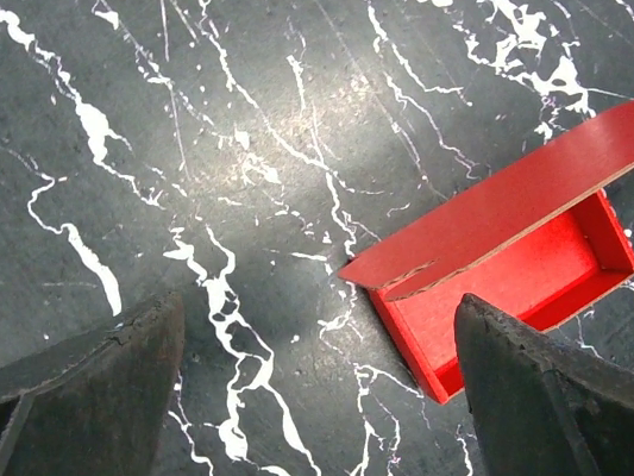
Q: Taking 50 centimeters as the threshold, is the point at (49, 6) beyond it from the camera? Write 1 for yes and 0 for no.
A: 0
Q: Could you check if the point at (218, 69) is closer to the camera than 50 centimeters? Write 1 for yes and 0 for no.
A: 1
Q: From the camera's point of view, is the point at (570, 118) more than 20 centimeters away? Write 1 for yes and 0 for no.
A: 1
Q: the depth at the point at (161, 120)? Tell me briefly.
A: Looks like 24.6 centimeters.
